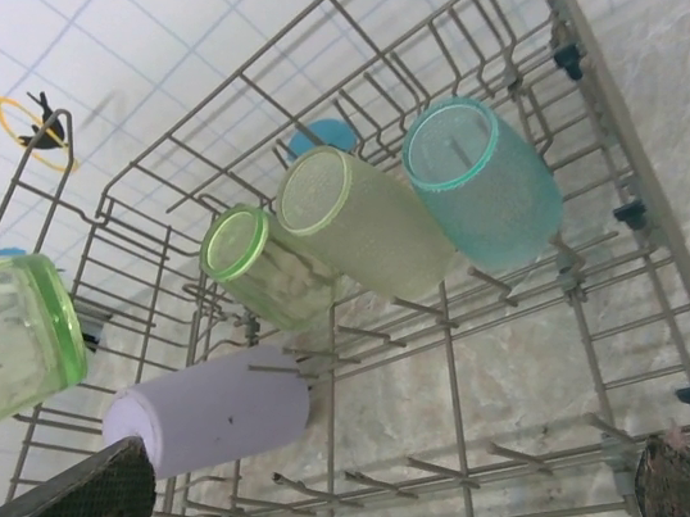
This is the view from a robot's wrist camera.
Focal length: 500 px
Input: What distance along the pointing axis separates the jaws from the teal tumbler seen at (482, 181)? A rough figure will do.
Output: 0.18 m.
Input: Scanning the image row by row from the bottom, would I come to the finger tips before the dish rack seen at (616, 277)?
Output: Yes.
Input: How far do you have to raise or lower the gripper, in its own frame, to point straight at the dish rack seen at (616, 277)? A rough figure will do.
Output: Down by 0.06 m.
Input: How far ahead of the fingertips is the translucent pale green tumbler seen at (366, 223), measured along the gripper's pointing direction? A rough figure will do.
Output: 0.21 m.
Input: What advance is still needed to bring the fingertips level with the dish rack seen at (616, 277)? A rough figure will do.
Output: 0.22 m.
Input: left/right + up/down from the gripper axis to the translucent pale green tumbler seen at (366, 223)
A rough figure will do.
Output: Left by 0.01 m / down by 0.03 m.
